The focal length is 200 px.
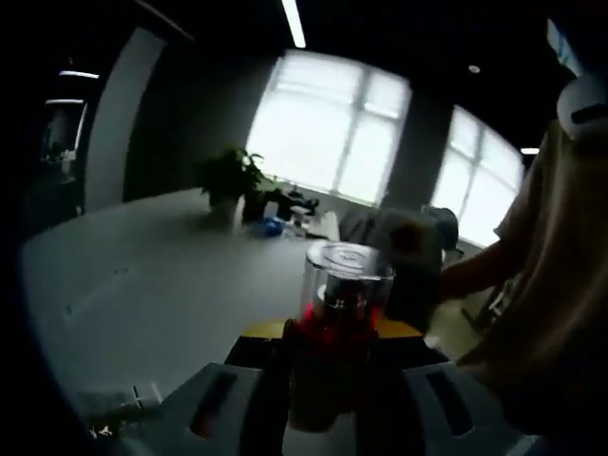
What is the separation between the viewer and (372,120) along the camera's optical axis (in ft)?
6.455

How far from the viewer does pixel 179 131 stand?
37.63 inches

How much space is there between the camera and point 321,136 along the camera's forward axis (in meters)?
2.043

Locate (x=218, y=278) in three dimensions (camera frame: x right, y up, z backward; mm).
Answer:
(-275, -118, -473)

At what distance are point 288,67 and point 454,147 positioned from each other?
2.250m

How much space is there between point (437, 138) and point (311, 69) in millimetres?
1706

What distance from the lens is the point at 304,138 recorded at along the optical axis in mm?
2052

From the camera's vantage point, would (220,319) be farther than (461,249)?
No

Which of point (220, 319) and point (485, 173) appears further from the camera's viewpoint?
point (485, 173)

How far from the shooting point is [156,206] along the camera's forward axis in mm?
755

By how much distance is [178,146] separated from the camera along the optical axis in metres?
1.015

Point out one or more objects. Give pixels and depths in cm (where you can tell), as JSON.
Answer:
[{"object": "potted plant", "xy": [228, 180], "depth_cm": 81.1}, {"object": "broad white desk", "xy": [142, 276]}]

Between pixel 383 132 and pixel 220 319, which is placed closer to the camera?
pixel 220 319

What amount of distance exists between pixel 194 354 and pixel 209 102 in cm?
163.6

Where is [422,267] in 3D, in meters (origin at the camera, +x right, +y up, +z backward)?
(0.086, -0.029, -0.158)

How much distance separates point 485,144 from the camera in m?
1.893

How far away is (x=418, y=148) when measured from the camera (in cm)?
199.4

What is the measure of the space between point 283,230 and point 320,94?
5.953ft
